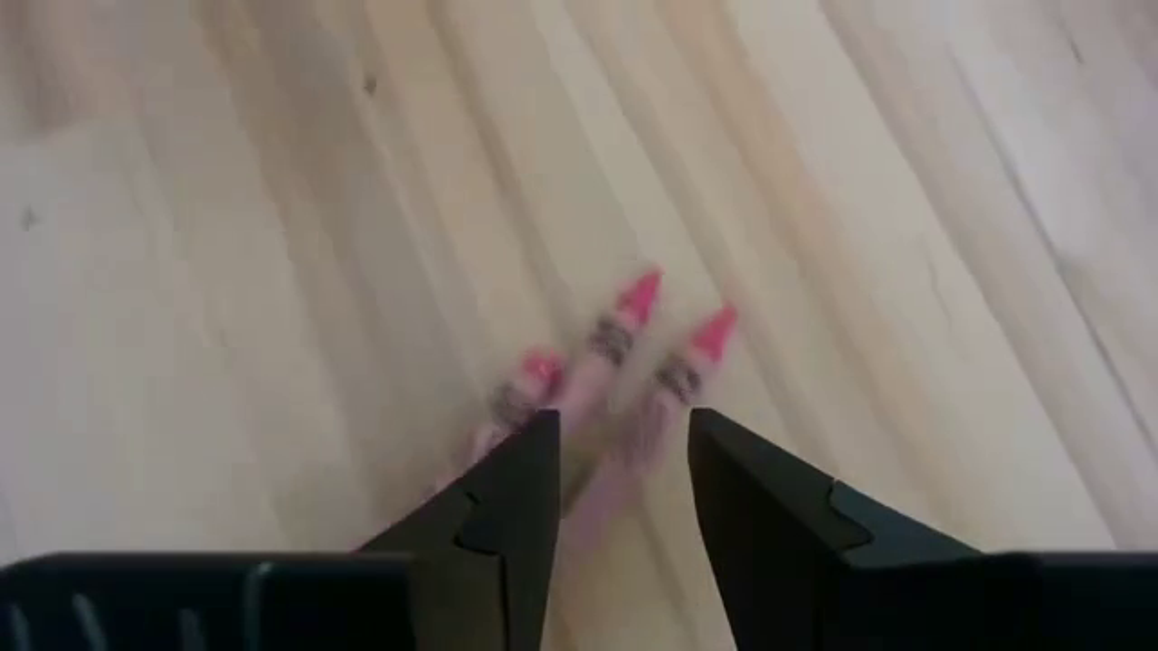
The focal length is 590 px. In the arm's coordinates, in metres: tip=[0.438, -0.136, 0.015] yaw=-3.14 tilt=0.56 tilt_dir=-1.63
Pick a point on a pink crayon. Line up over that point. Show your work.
Pink crayon: pixel (690, 367)
Spot straight below the gripper: (624, 432)
Gap right in the image ≈ 0.014 m
Gap up in the image ≈ 0.014 m
Image right, in the arm's axes = (cos(yaw), sin(yaw)) = (cos(-3.14), sin(-3.14)) = (-1.000, -0.002)
Image up, in the arm's axes = (-sin(yaw), cos(yaw)) = (0.002, -1.000)
Move = gap right × image right + gap up × image up = 0.014 × (-1.000, -0.002) + 0.014 × (0.002, -1.000) = (-0.014, -0.014) m
Goal = tip + move = (0.438, -0.136) + (-0.014, -0.014) = (0.424, -0.150) m
Distance to move = √((-0.014)² + (-0.014)²) = 0.01980 m
Already lined up (within 0.02 m)? 0.01980 < 0.02, so yes
